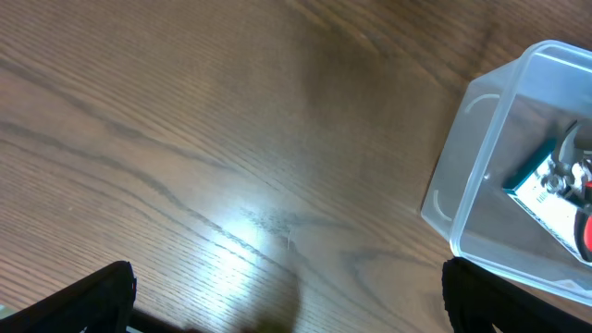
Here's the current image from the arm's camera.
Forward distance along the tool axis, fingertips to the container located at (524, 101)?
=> About 0.251 m.
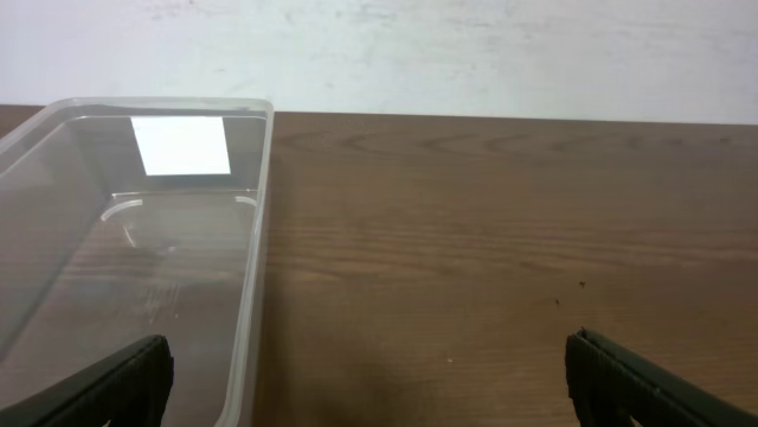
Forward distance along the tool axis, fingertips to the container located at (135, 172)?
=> About 0.287 m.
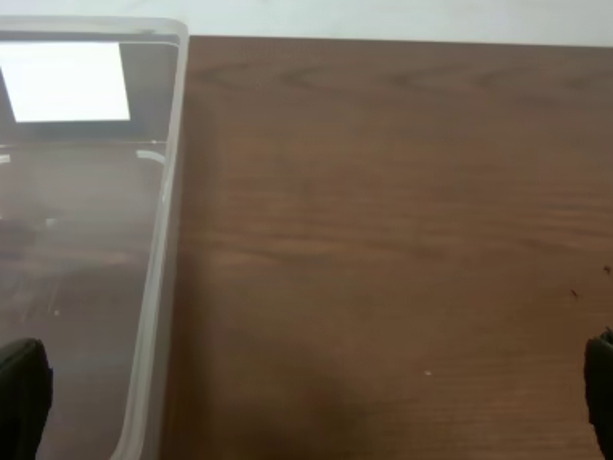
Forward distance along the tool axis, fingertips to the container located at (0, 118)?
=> About 0.287 m.
